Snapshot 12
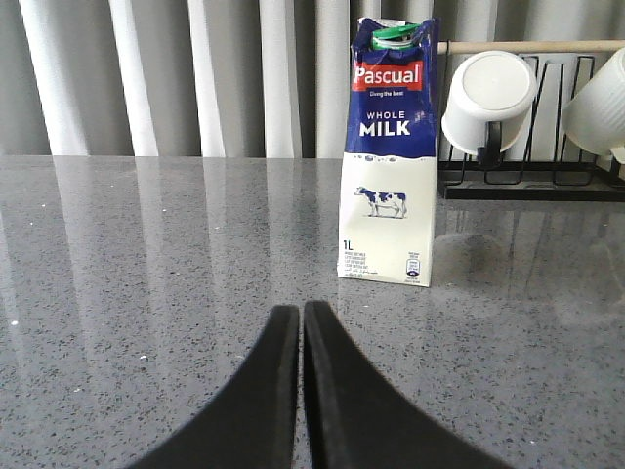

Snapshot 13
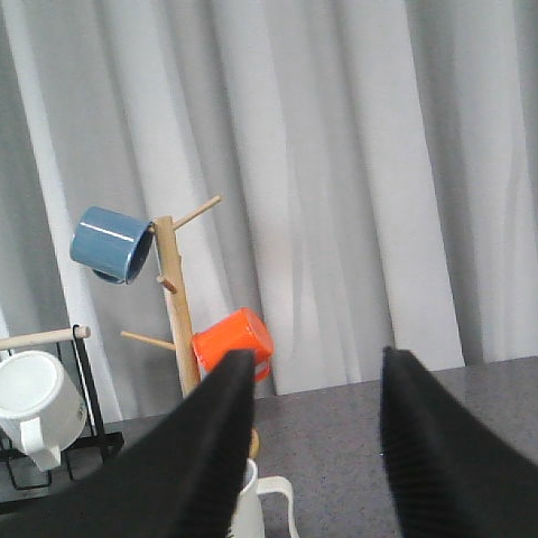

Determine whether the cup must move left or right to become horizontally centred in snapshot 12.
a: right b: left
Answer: b: left
